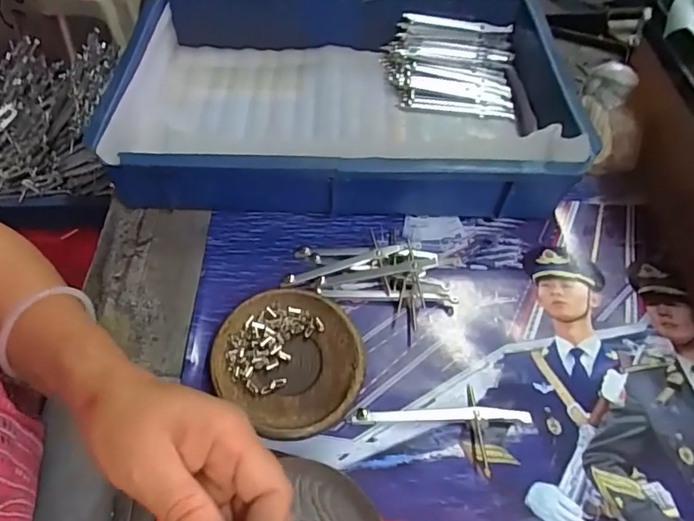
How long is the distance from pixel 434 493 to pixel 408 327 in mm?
121

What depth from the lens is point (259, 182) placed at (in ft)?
1.396

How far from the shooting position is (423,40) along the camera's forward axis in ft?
1.872

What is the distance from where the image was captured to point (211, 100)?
548 millimetres

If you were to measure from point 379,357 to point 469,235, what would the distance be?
0.482 feet

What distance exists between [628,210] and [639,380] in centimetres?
16.7

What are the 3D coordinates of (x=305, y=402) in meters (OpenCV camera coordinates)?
(-0.030, 0.101, 0.367)

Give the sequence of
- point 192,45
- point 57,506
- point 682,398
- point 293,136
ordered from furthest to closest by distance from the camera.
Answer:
1. point 192,45
2. point 293,136
3. point 682,398
4. point 57,506

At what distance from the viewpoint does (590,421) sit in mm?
381

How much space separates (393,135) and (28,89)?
1.695 feet

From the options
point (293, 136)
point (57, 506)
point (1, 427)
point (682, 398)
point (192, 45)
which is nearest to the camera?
point (1, 427)

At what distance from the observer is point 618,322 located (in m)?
0.422

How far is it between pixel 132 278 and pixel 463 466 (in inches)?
11.77

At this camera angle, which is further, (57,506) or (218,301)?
(218,301)

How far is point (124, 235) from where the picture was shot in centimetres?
45.7

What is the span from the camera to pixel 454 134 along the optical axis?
0.562 meters

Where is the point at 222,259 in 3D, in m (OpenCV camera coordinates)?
(-0.110, -0.001, 0.441)

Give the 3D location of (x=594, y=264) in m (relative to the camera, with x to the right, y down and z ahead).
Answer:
(0.204, 0.002, 0.450)

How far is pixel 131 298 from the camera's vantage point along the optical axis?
1.364 ft

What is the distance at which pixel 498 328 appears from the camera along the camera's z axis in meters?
0.419

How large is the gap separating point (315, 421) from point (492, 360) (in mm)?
144

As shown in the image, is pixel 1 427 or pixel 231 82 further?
pixel 231 82

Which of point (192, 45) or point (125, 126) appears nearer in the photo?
point (125, 126)
